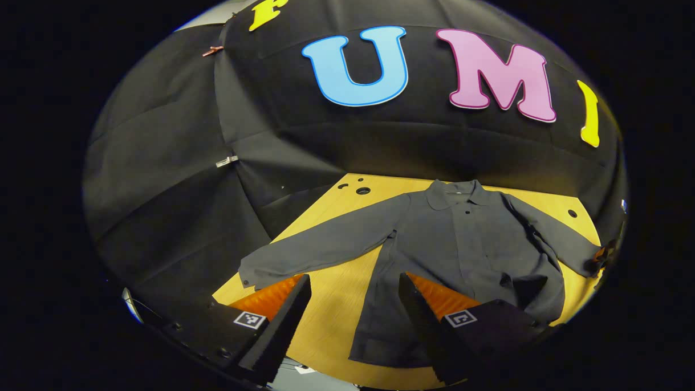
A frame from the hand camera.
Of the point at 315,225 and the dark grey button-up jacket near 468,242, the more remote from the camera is the point at 315,225.
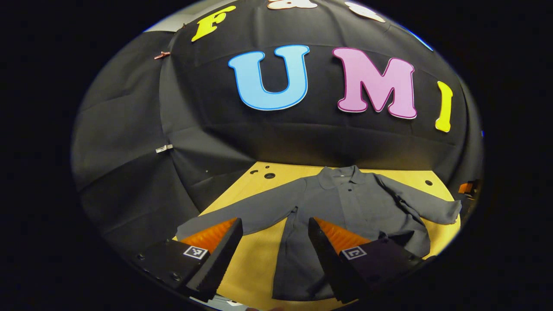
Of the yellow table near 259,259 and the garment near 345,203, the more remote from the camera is the garment.
